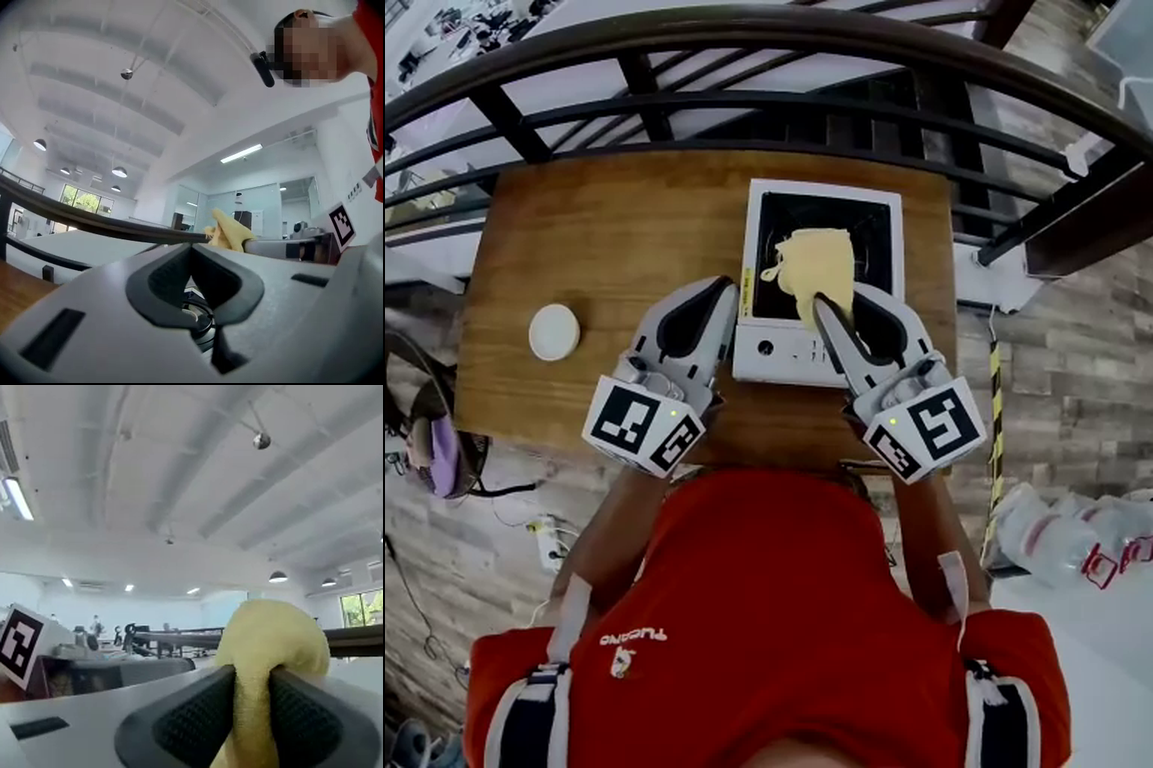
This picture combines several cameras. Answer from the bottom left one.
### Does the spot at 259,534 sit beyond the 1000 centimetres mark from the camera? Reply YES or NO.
NO

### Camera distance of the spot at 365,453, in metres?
2.083

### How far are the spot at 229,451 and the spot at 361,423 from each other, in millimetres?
2143

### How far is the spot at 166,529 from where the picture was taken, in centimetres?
501.7

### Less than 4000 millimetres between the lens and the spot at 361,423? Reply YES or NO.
YES

